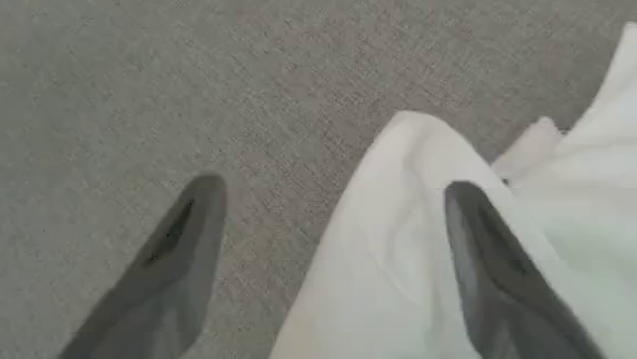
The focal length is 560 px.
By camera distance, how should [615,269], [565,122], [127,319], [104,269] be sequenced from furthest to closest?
[104,269], [565,122], [615,269], [127,319]

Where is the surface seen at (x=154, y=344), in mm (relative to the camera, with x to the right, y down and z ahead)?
(-22, 22, 75)

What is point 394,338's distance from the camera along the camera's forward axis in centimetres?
13.4

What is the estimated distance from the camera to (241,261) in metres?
0.176

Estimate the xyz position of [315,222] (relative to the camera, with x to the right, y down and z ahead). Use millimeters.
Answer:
(-1, 13, 171)

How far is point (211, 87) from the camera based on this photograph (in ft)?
0.661

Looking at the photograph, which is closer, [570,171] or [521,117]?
[570,171]

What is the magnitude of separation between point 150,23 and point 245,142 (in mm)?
76

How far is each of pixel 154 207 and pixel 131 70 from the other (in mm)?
62

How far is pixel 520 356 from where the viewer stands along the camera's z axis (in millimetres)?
75

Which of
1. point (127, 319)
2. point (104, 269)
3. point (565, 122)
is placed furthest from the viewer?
point (104, 269)

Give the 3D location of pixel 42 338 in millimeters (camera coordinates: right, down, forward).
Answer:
(-97, 56, 197)

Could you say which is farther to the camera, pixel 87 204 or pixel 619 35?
pixel 87 204

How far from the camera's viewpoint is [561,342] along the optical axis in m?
0.074

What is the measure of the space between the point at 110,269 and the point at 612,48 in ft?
0.573

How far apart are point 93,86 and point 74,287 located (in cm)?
8.0

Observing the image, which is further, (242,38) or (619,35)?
(242,38)

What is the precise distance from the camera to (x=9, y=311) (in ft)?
0.676

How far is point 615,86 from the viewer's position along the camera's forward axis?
146mm

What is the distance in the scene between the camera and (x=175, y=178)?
0.194 meters

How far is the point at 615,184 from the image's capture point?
13.6 centimetres

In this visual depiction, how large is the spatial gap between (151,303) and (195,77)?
140 millimetres

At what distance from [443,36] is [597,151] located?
6.1 centimetres
